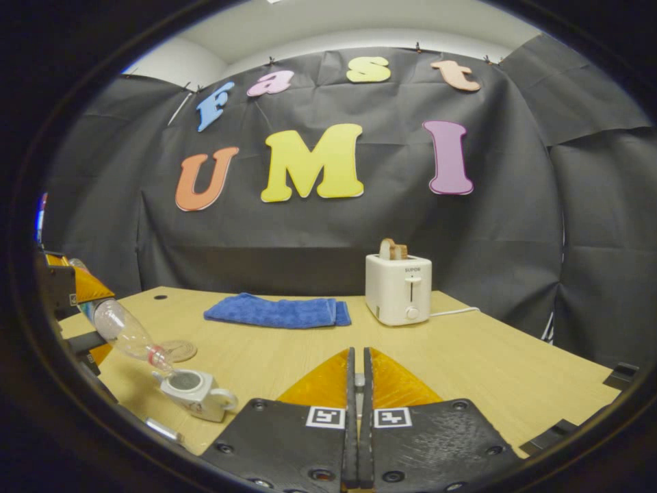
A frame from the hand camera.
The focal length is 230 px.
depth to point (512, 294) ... 57.1 cm
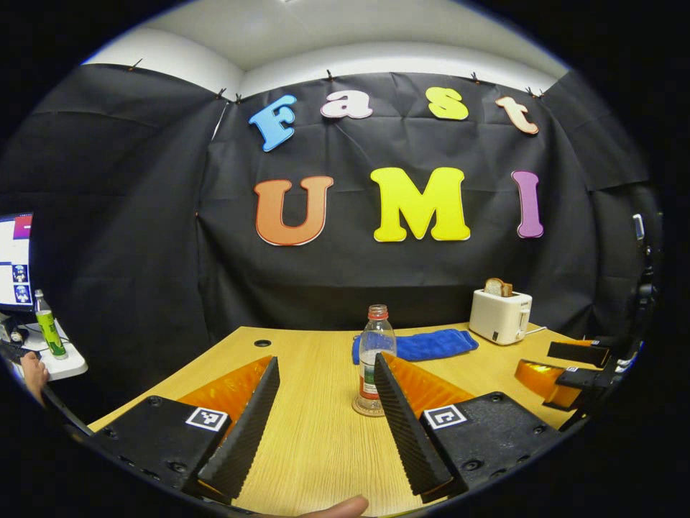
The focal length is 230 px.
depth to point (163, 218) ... 61.0 cm
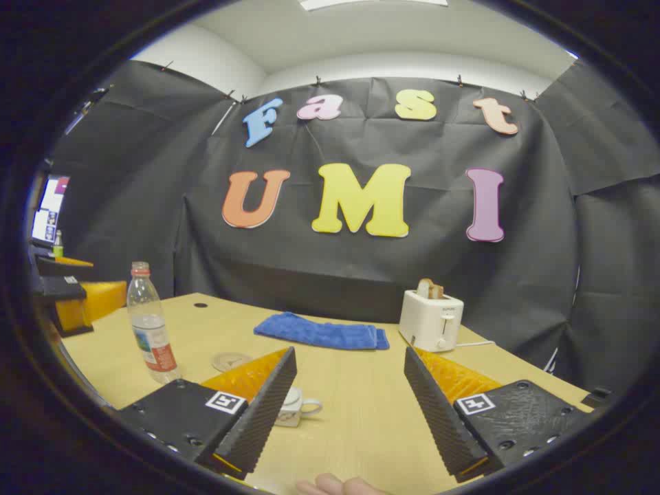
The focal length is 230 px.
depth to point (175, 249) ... 99.4 cm
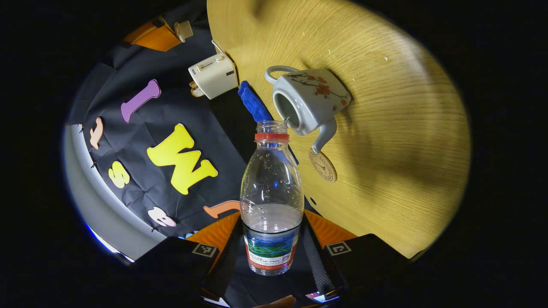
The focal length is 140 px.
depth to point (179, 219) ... 65.5 cm
